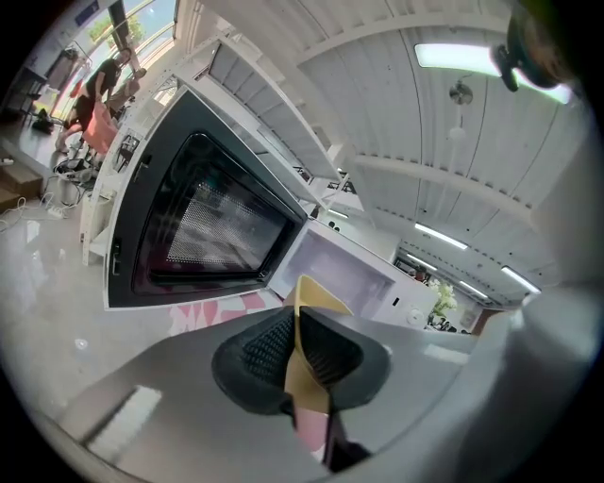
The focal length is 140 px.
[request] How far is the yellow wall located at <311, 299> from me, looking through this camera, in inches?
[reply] 8.0in
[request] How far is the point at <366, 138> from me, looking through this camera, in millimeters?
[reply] 1973mm
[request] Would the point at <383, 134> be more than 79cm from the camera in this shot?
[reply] Yes
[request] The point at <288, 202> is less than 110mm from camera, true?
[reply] No
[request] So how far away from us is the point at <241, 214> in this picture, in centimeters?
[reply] 20.9cm
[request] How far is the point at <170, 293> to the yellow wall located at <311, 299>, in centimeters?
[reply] 20.1cm
